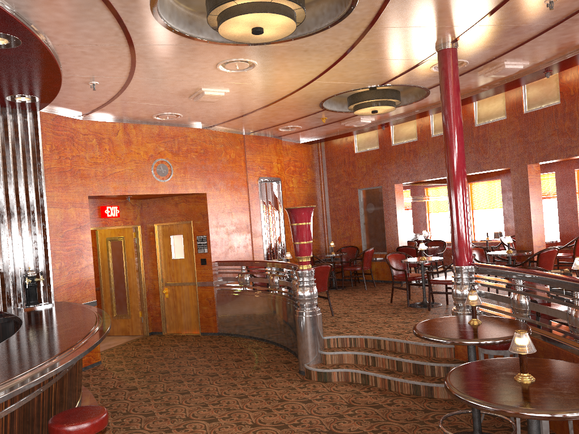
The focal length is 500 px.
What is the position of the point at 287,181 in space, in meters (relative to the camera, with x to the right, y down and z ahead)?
(-0.04, -0.90, 10.57)

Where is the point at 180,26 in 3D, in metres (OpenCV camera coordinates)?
(-0.96, -1.73, 4.40)

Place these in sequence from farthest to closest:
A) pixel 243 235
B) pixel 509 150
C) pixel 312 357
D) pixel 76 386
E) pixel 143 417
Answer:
pixel 243 235 > pixel 509 150 > pixel 312 357 > pixel 143 417 > pixel 76 386

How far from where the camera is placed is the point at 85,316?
5.12m

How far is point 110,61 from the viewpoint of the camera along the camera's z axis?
5.05 meters

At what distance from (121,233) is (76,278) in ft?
7.24

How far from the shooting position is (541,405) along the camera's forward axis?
2.23 meters

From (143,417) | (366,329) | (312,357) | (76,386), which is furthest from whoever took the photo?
(366,329)

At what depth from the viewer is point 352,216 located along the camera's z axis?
1118cm

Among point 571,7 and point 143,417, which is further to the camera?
point 143,417

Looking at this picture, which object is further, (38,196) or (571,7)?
(38,196)

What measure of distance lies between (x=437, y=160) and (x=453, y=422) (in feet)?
19.6

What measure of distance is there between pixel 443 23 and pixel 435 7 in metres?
0.42

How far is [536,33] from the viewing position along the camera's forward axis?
5177mm

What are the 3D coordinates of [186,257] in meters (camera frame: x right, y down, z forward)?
(-1.81, 0.59, 8.86)

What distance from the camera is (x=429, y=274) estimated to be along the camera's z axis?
7.96 m

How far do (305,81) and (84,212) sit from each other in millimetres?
3644

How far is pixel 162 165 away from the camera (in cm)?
806

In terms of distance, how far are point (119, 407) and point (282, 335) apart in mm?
2637

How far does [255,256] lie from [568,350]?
20.8 ft

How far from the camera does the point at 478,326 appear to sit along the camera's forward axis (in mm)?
3792

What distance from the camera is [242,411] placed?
197 inches

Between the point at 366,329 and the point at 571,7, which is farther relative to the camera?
the point at 366,329
